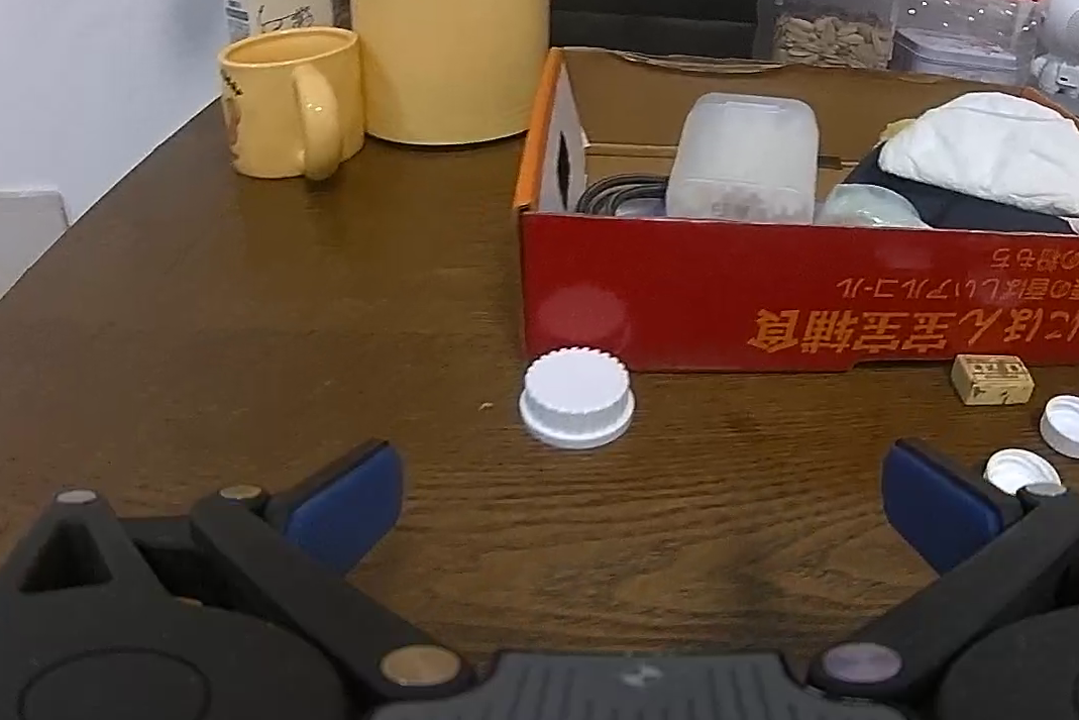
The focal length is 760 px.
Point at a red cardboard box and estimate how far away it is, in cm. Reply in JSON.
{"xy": [860, 299], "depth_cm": 28.1}
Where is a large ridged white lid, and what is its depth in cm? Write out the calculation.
Location: (575, 400)
Edge pixels: (519, 398), (635, 398)
Size in the image = 635 - 519 = 116 px
Physical size ≈ 4.1 cm
Distance from the camera = focal length × physical size / size in the image = 760 × 4.1 / 116 = 26.9 cm
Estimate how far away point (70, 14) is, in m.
0.637
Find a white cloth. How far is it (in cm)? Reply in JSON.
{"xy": [993, 160], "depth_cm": 34.1}
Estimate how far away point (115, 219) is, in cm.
38.5
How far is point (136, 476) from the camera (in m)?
0.223
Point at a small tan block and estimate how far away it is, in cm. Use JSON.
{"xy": [993, 378], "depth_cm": 28.5}
